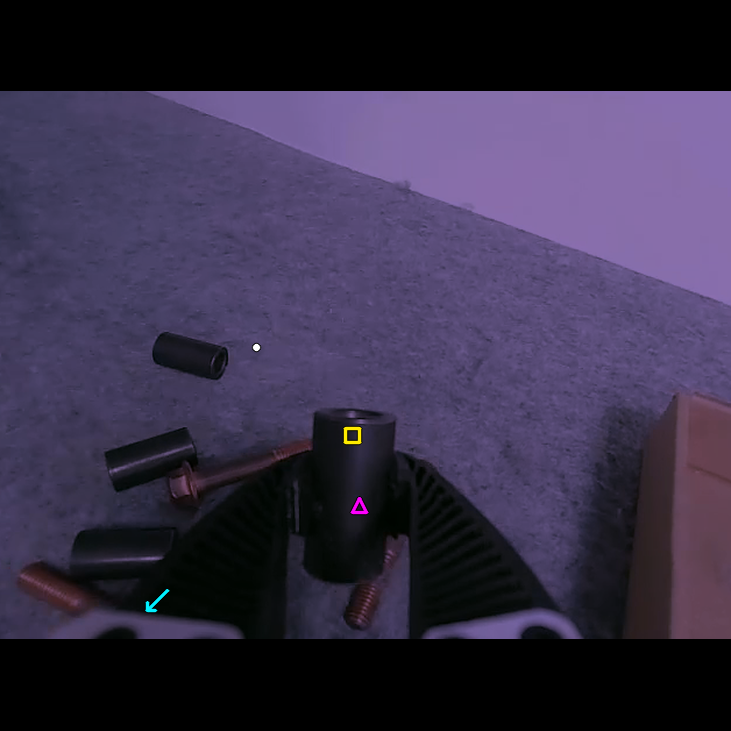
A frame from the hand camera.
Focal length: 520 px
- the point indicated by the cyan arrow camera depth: 0.07 meters
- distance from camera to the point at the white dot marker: 0.29 meters
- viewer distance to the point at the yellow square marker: 0.12 meters
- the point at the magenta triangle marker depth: 0.12 meters
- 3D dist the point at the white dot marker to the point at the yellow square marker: 0.18 meters
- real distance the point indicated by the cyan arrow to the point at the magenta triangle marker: 0.05 meters
